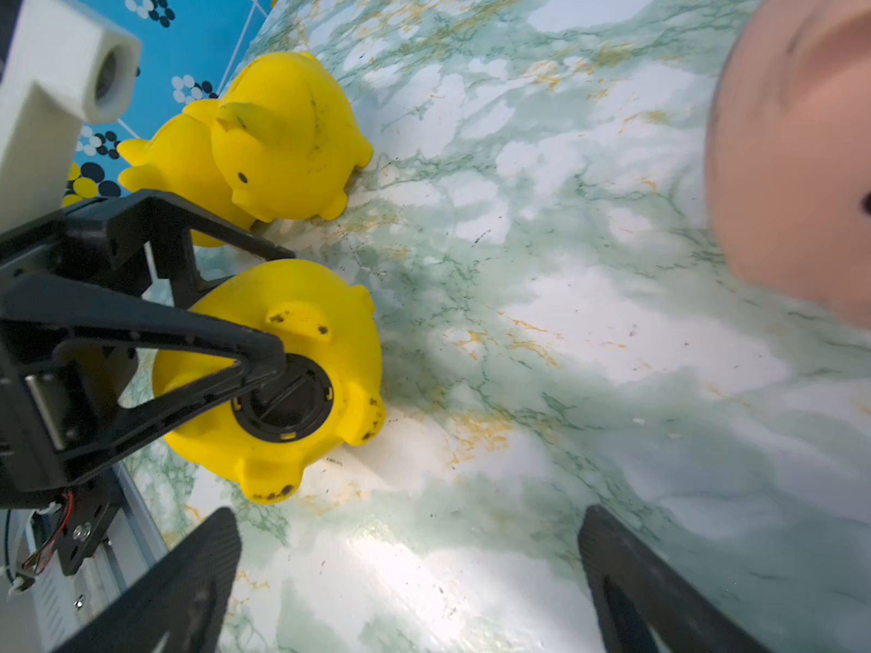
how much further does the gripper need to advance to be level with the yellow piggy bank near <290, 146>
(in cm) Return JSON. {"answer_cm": 21.5}
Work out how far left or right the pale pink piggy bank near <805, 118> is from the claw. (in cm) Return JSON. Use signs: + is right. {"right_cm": 10.1}
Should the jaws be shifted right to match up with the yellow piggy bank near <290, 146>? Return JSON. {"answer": false}
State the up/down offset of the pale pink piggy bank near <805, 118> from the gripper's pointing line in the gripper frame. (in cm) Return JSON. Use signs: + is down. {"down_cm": -8.9}
